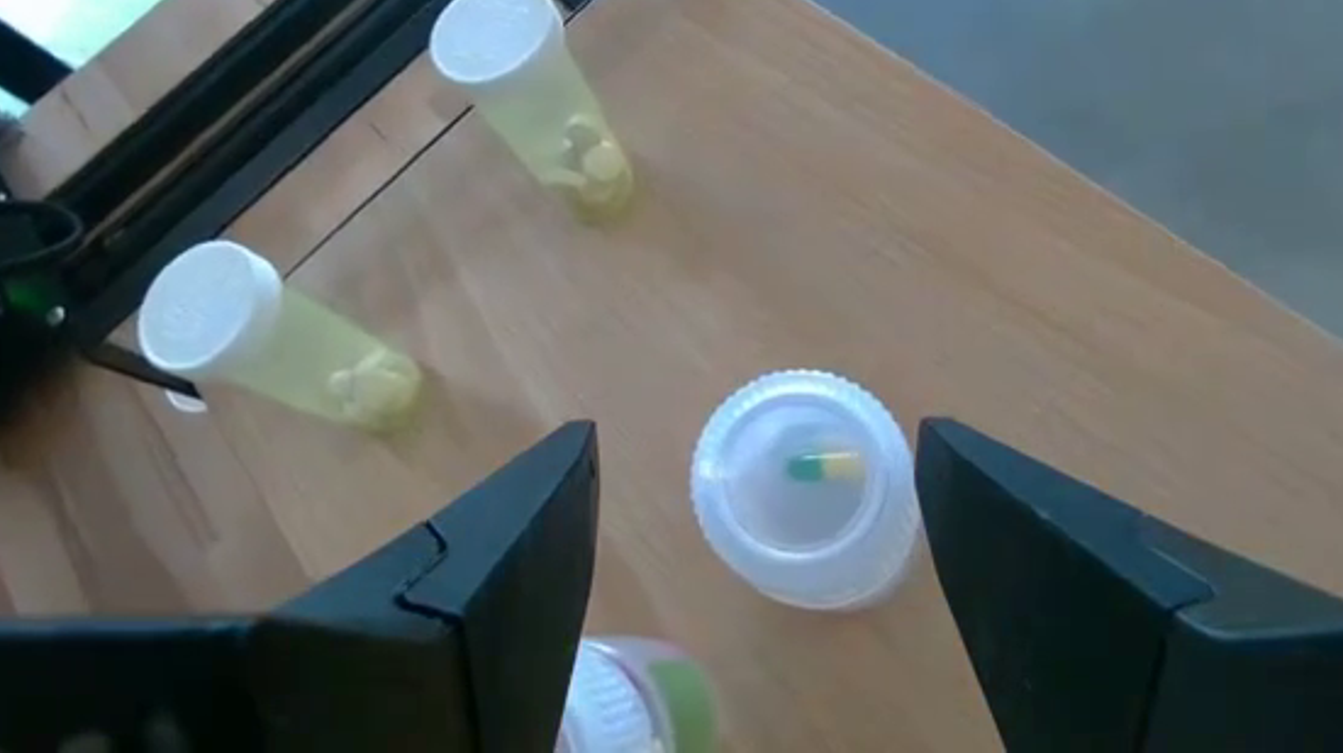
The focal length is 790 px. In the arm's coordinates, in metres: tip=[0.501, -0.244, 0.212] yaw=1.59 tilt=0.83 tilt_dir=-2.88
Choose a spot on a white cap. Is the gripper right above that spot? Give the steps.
White cap: pixel (210, 300)
Where the gripper would land: (825, 532)
Error right in the picture ~ -0.104 m
Error up in the picture ~ 0.036 m
Picture right, in the arm's axes = (cos(yaw), sin(yaw)) = (cos(1.59), sin(1.59)) = (-0.019, 1.000)
Picture up, in the arm's axes = (-sin(yaw), cos(yaw)) = (-1.000, -0.019)
Move = error right * picture right + error up * picture up = -0.104 * (-0.019, 1.000) + 0.036 * (-1.000, -0.019) = (-0.034, -0.105) m
Target = tip + move = (0.501, -0.244) + (-0.034, -0.105) = (0.467, -0.349) m
Length of the move = sqrt((-0.034)**2 + (-0.105)**2) = 0.110 m
Lined up (within 0.02 m)? 0.110 >= 0.02, so no
